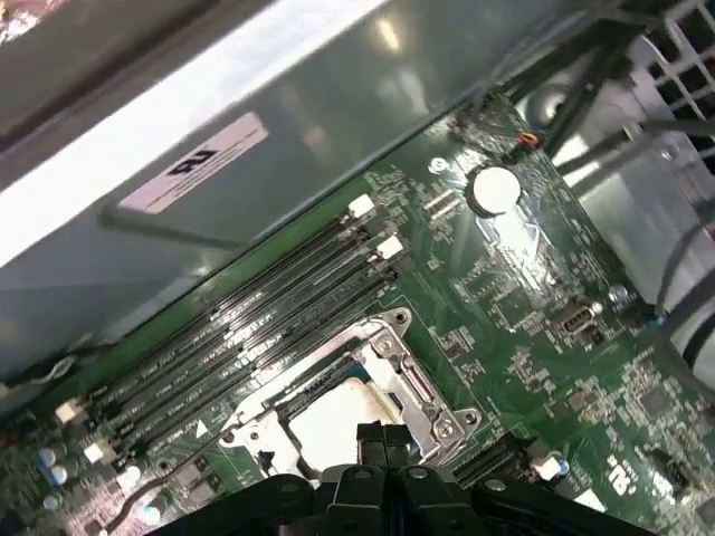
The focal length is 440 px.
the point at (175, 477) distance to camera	20.1 centimetres
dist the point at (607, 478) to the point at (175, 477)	20.1 centimetres
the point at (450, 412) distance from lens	19.8 centimetres
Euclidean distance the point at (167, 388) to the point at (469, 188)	16.4 centimetres
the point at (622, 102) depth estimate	21.9 centimetres
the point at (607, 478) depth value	20.5 centimetres
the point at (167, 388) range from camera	19.9 centimetres
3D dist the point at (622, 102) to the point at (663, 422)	15.7 centimetres
